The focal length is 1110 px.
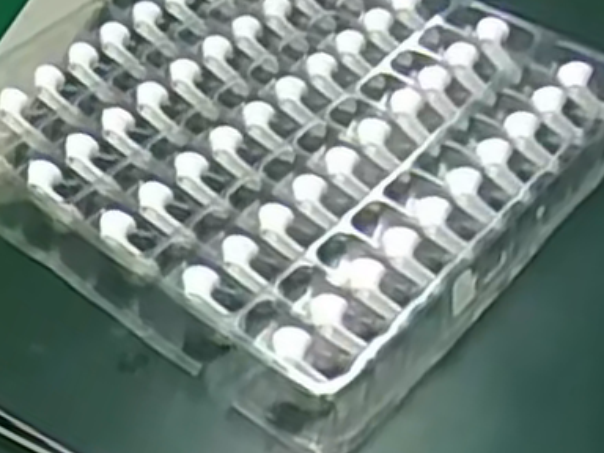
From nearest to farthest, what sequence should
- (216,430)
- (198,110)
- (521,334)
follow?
(216,430) → (521,334) → (198,110)

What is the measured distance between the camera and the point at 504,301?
19.21 inches

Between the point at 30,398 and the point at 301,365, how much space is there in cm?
10.9

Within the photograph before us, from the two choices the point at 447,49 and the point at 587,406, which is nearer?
the point at 587,406

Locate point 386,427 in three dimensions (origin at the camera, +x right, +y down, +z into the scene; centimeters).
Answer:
(3.2, 7.7, 44.0)

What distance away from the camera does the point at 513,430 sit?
0.449 m

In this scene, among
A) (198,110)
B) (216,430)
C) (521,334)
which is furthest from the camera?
(198,110)

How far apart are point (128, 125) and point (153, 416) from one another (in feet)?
0.488

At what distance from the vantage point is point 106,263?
48.1 cm

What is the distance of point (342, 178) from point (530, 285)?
0.092 meters

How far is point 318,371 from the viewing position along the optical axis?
0.435 m

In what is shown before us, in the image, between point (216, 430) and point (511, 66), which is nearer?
point (216, 430)

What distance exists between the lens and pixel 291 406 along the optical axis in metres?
0.449

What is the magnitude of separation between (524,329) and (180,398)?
0.483 ft

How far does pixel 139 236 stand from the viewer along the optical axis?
477 millimetres

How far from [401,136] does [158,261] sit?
13.1cm

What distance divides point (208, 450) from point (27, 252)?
0.431 feet

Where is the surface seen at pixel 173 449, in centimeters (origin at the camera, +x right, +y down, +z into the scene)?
(-4.9, 8.6, 42.6)

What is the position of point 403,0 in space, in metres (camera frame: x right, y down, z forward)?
(0.052, -0.118, 0.592)

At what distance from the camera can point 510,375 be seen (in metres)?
0.466

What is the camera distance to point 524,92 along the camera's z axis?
0.542 m

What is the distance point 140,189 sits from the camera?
483 mm

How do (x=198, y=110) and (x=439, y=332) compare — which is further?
(x=198, y=110)
